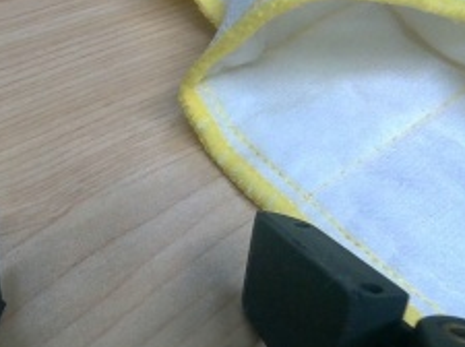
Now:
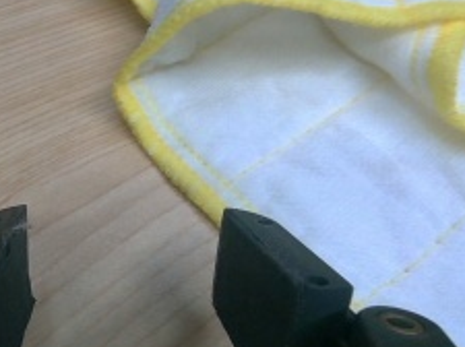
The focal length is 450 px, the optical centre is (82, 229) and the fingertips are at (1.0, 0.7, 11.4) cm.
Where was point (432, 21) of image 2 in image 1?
out of view
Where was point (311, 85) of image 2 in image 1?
[394, 89]
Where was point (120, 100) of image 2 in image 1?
[187, 104]
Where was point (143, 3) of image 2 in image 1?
[206, 0]
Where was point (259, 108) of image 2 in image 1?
[337, 113]
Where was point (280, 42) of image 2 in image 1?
[356, 42]
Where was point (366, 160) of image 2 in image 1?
out of view
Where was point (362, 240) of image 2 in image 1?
out of view
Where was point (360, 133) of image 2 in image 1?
[455, 141]
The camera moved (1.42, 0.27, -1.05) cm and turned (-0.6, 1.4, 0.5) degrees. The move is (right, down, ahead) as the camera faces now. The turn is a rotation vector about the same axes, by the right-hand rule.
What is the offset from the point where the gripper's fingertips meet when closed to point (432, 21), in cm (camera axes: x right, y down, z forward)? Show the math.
Same point in image 1: out of view, so can't triangulate
Depth ≈ 12.5 cm
Right of the camera = (x − centre x) × depth / focal length = (432 − 82) × 12.5 / 450 = 9.7 cm
Down from the camera = (y − centre y) × depth / focal length = (21 − 229) × 12.5 / 450 = -5.8 cm
From the fingertips = (right, down, depth) − fingertips = (9.7, -5.8, 12.5) − (1.0, 0.7, 11.4) = (8.7, -6.5, 1.1) cm
If I closed now, would that point be between the fingertips? no
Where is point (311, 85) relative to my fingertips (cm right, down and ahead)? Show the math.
Same point in image 1: (394, 89)
Lens distortion: small
Corrected for the turn = (394, 89) rotated by (0.6, -1.4, -0.5) degrees = (378, 84)
Shift in x = 378 − 311 = 67 px
Pixels from centre = 378 − 82 = 296 px
Depth = (focal length × move right − pixels from centre × move ahead) / shift = (450 × 1.42 − 296 × (-1.05)) / 67 = (639 − (-310.8)) / 67 = 949.8 / 67 = 14.2 cm
Right of the camera = (x − centre x) × depth / focal length = (311 − 82) × 14.2 / 450 = 7.2 cm
Down from the camera = (y − centre y) × depth / focal length = (85 − 229) × 14.2 / 450 = -4.5 cm
From the fingertips = (right, down, depth) − fingertips = (7.2, -4.5, 14.2) − (1.0, 0.7, 11.4) = (6.2, -5.2, 2.8) cm
If I closed now, would that point be between the fingertips? no
